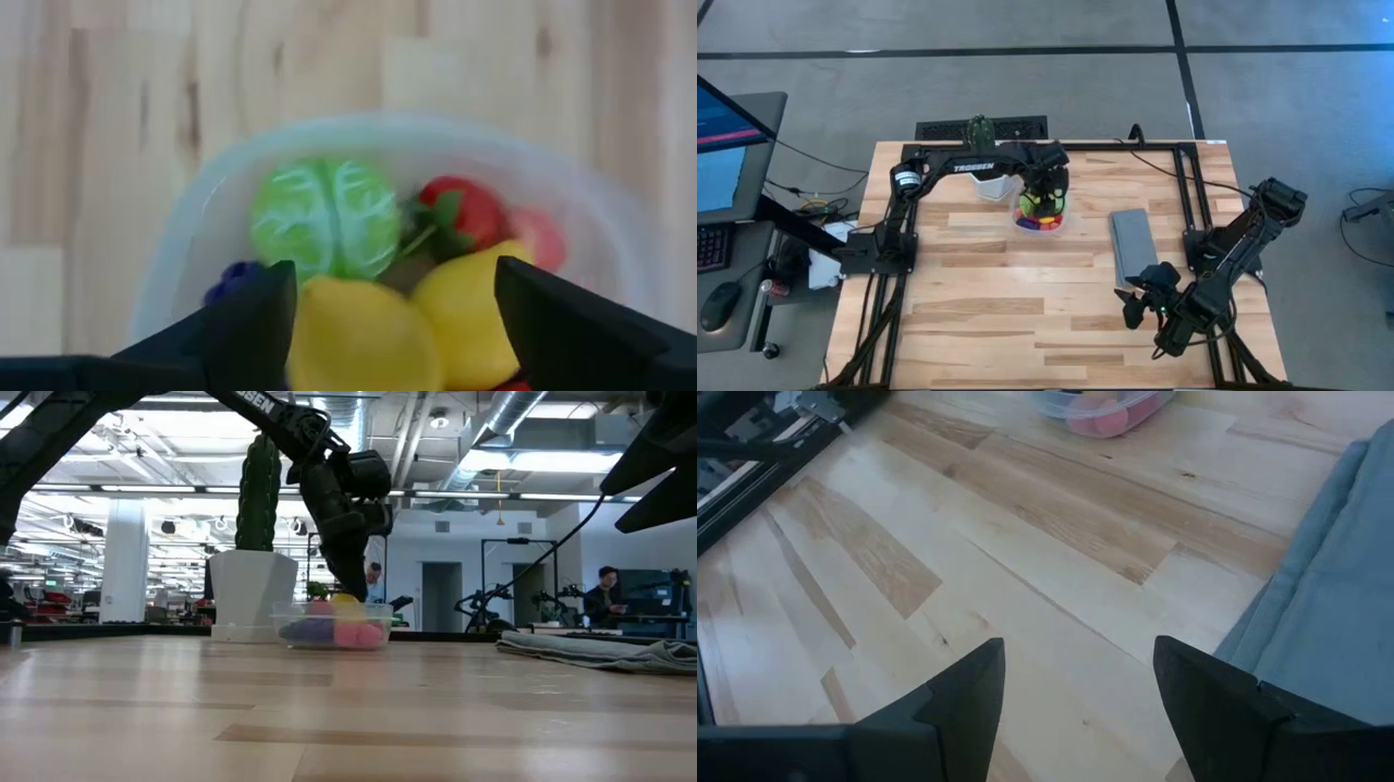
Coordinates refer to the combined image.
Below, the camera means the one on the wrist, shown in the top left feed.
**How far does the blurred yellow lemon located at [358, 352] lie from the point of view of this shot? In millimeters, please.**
about 124 mm

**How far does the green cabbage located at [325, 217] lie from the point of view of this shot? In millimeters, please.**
about 129 mm

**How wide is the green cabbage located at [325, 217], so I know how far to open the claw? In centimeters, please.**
about 5.0 cm

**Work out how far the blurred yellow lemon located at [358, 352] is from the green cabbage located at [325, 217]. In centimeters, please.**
about 4.3 cm

